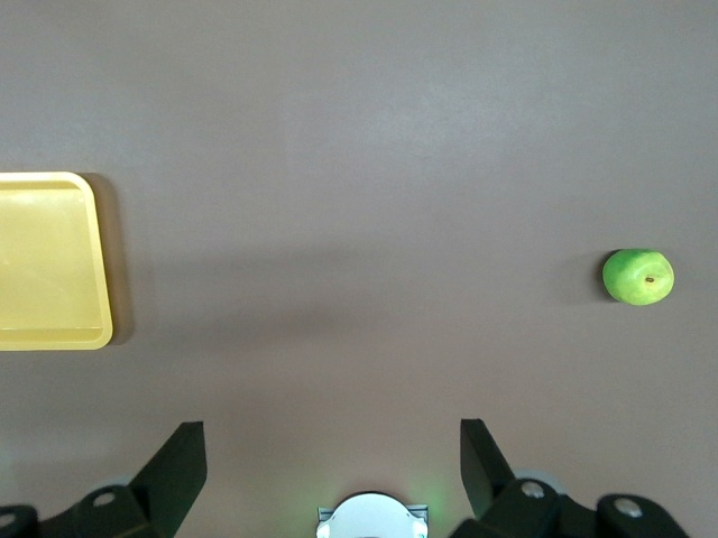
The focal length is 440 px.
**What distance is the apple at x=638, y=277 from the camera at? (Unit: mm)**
574

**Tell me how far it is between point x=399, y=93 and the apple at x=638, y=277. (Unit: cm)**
40.5

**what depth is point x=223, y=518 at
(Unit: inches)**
29.6

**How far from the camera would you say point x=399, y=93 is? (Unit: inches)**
23.3

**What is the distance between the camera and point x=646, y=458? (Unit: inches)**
27.7

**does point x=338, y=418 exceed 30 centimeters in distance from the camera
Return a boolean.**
True

